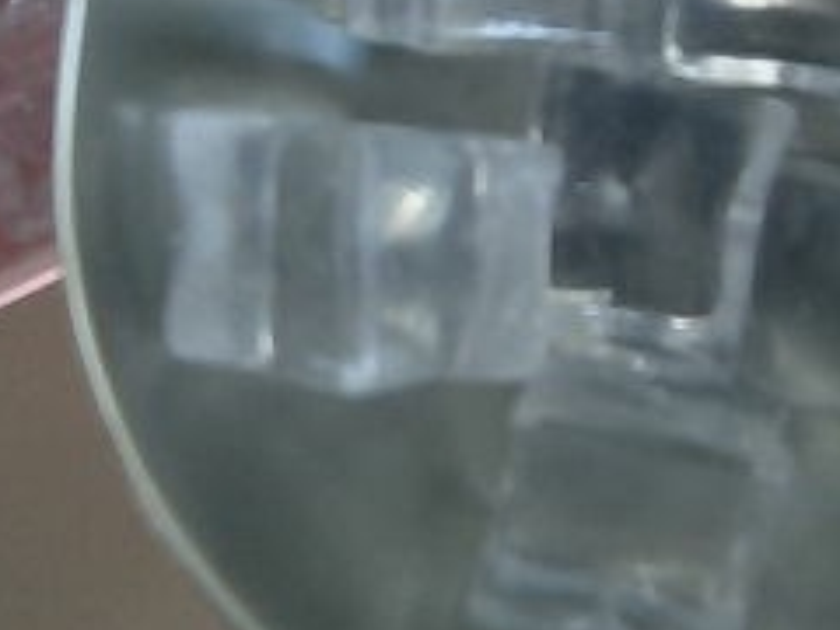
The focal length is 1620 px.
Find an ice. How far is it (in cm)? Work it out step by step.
Pixel: (355, 260)
Edges: (177, 242), (543, 274)
Span in pixels = sqrt((543 - 177)^2 + (274 - 242)^2) = 367 px
Actual span ≈ 3.0 cm
Distance = focal length * actual span / span in pixels = 1620 * 3.0 / 367 = 13.2 cm
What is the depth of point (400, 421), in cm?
13.0
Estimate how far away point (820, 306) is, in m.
0.134
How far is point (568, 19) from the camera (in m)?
0.141
